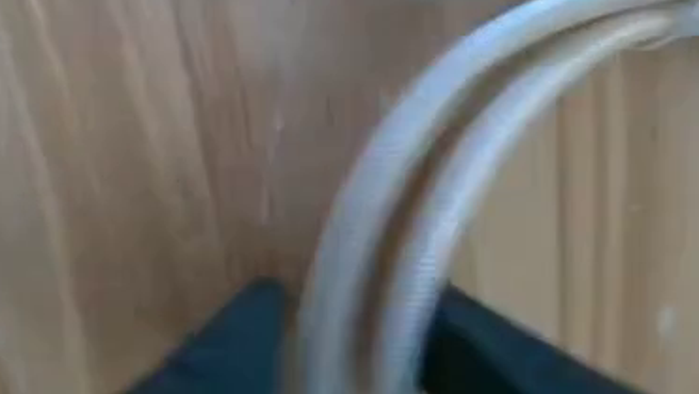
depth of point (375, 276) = 9.0 centimeters
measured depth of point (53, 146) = 9.6 centimeters
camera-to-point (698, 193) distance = 11.1 centimeters
